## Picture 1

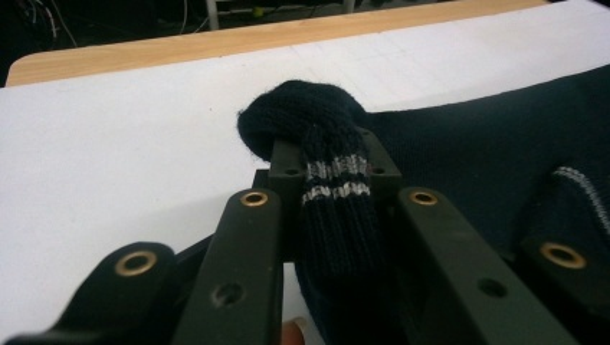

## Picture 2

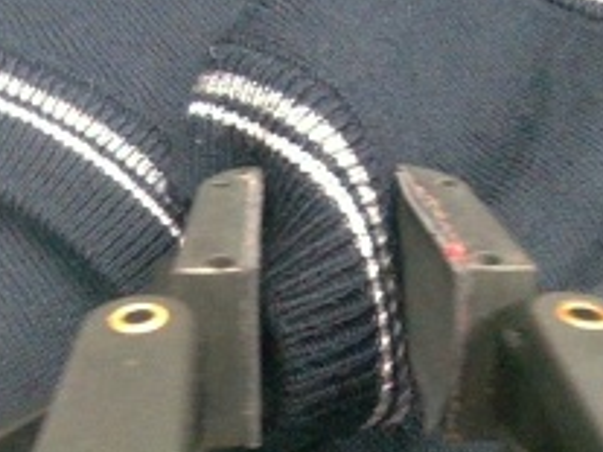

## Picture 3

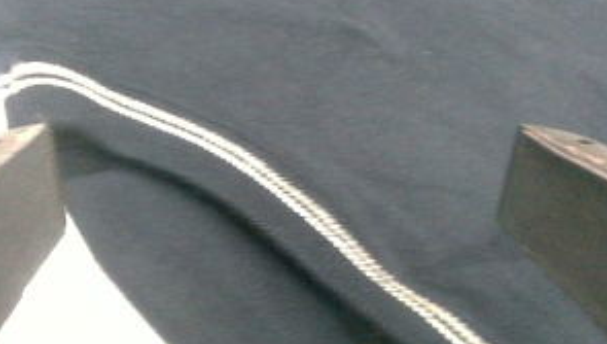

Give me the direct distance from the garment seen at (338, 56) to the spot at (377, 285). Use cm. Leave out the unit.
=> 12.2
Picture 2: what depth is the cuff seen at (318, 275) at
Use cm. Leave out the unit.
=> 10.3
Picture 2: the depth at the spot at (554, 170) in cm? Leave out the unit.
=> 15.0
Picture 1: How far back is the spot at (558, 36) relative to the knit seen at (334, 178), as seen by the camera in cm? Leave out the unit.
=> 33.1
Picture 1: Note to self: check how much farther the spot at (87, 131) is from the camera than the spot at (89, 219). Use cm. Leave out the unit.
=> 5.0
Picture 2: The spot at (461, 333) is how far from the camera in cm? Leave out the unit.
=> 8.2
